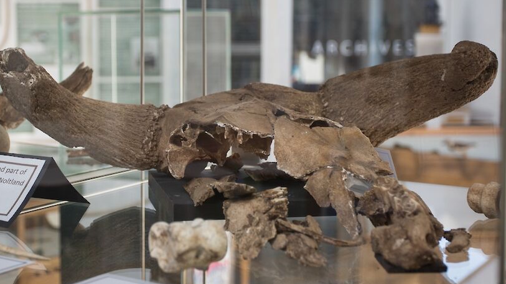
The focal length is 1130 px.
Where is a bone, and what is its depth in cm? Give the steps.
Position in the image: (247, 109)
Edges: (33, 122), (491, 82)
Size in the image = sqrt((491 - 33)**2 + (122 - 82)**2) = 460 px
True size ~ 52.1 cm
Distance = focal length * true size / size in the image = 1130 * 52.1 / 460 = 128.0 cm
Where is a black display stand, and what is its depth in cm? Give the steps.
Position in the image: (211, 208)
Edges: (150, 198), (335, 211)
Size in the image = sqrt((335 - 150)**2 + (211 - 198)**2) = 185 px
True size ~ 19.9 cm
Distance = focal length * true size / size in the image = 1130 * 19.9 / 185 = 121.6 cm
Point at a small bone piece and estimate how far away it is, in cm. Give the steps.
Position in the image: (401, 225)
Edges: (374, 186), (429, 265)
Size in the image = sqrt((429 - 374)**2 + (265 - 186)**2) = 96 px
True size ~ 8.9 cm
Distance = focal length * true size / size in the image = 1130 * 8.9 / 96 = 104.8 cm
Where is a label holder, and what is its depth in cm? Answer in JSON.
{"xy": [38, 189], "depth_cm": 123.9}
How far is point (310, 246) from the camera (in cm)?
107.5
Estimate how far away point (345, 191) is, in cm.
111.6
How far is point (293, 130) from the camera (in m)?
1.201
